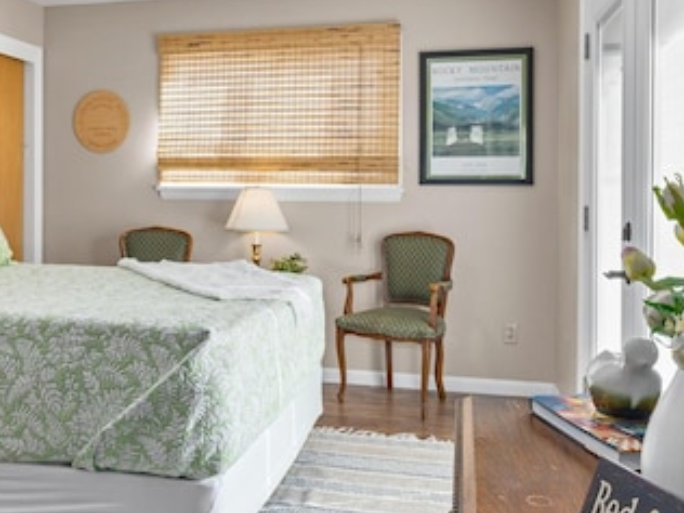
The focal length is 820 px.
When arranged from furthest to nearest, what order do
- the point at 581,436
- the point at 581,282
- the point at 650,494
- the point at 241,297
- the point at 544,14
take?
1. the point at 544,14
2. the point at 581,282
3. the point at 241,297
4. the point at 581,436
5. the point at 650,494

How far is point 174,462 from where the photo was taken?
221 cm

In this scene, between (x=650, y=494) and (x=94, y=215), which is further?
(x=94, y=215)

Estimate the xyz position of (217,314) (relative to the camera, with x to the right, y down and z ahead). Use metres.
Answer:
(-0.40, 0.19, 2.62)

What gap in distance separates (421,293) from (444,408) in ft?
2.40

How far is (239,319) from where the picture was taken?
2.61 metres

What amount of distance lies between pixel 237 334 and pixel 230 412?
0.83ft

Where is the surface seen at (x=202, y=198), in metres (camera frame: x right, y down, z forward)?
(-0.94, -0.39, 5.41)

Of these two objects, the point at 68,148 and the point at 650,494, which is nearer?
the point at 650,494

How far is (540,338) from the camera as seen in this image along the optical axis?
521cm

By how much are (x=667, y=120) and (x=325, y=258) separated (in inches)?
115

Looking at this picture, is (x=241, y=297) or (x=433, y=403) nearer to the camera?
(x=241, y=297)

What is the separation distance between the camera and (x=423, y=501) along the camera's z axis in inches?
129

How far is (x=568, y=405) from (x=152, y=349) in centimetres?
118

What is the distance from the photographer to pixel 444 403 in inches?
191

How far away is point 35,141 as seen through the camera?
5.46m

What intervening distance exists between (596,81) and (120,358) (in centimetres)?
254

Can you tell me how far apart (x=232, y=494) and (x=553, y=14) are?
147 inches

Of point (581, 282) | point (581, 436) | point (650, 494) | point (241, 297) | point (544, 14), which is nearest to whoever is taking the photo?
point (650, 494)

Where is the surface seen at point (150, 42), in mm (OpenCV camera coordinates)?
(-1297, -1455, 5406)

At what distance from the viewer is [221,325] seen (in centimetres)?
242

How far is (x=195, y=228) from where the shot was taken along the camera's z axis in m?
5.44

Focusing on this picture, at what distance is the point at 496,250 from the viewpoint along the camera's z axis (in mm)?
5221
